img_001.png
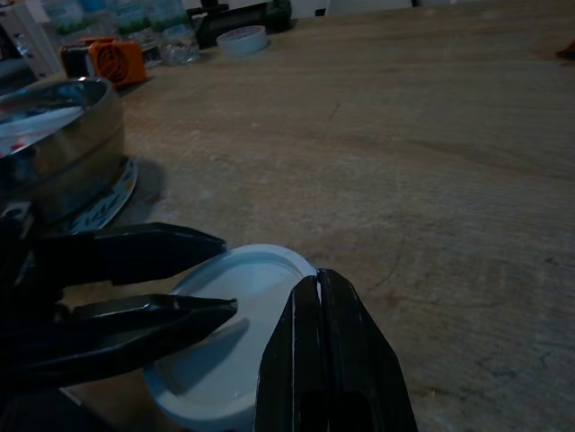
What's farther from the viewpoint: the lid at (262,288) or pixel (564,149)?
pixel (564,149)
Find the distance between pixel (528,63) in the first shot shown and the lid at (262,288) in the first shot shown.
approx. 0.342 m
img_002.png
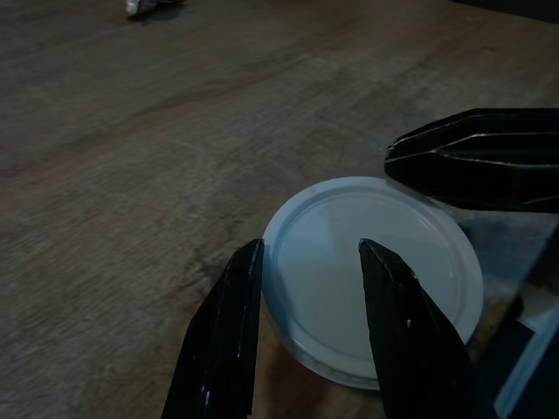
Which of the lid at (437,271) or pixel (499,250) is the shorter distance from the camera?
the lid at (437,271)
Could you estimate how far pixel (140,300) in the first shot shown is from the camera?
approx. 0.120 m
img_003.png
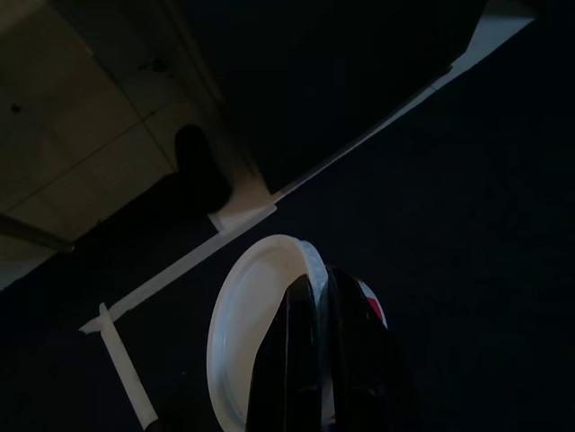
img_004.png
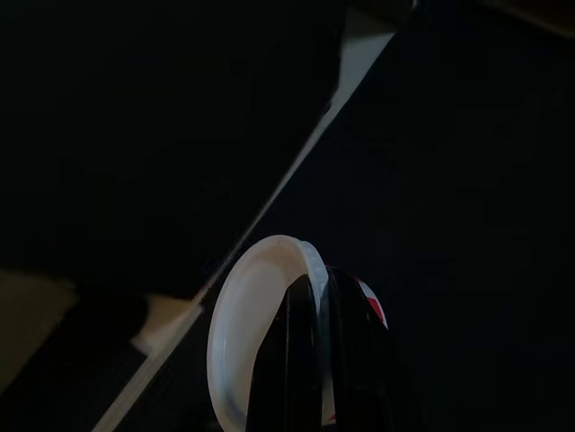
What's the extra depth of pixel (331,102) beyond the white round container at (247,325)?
approx. 0.586 m
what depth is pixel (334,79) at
approx. 0.708 m
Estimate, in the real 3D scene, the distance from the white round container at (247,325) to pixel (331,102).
approx. 0.653 m
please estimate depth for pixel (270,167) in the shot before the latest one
approx. 0.633 m
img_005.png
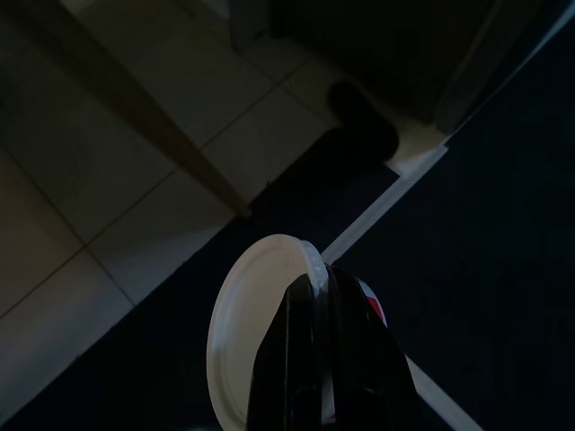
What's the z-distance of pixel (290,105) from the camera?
approx. 0.866 m
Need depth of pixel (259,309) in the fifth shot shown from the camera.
approx. 0.148 m
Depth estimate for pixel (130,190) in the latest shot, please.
approx. 0.817 m
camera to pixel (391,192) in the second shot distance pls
approx. 0.129 m
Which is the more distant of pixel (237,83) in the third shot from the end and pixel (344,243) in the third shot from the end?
pixel (344,243) in the third shot from the end
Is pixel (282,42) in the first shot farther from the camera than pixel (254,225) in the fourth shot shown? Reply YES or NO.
NO
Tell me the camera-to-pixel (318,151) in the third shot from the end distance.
approx. 0.695 m
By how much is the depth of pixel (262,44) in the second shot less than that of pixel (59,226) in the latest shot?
0.475 m
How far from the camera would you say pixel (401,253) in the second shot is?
approx. 0.118 m
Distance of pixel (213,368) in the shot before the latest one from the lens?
approx. 0.145 m
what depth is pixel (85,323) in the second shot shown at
approx. 0.142 m
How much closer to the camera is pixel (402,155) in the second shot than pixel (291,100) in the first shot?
0.257 m
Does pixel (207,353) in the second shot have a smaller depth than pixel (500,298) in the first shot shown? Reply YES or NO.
YES
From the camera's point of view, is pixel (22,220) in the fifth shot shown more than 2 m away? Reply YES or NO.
NO
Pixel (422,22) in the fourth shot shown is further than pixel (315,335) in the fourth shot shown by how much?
approx. 0.733 m
